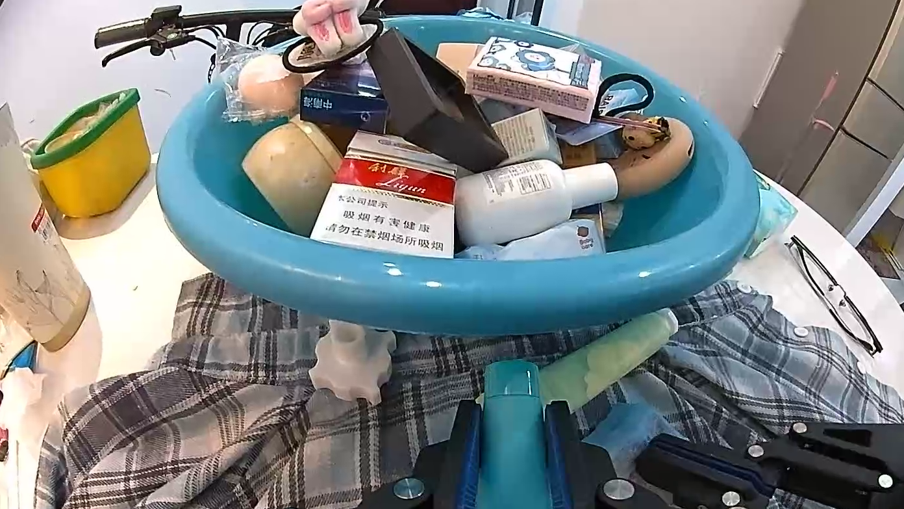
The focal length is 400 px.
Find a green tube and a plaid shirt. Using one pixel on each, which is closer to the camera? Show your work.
Green tube: at (576, 379), depth: about 18.4 cm
Plaid shirt: at (219, 461), depth: about 12.5 cm
Comparison: 12.5 < 18.4
Closer to the camera: plaid shirt
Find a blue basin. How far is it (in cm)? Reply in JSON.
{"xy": [684, 234], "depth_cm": 13.0}
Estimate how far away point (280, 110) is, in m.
0.17
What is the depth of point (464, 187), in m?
0.19
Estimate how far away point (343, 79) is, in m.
0.17
